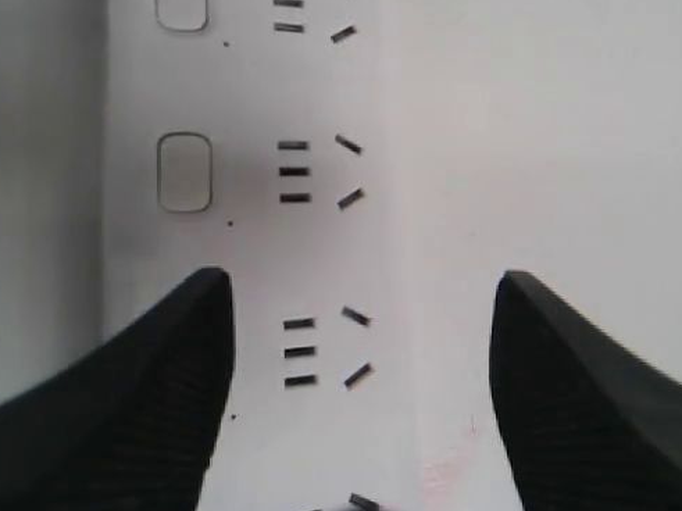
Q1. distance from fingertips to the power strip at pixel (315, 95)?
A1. The power strip at pixel (315, 95) is 6.7 centimetres away.

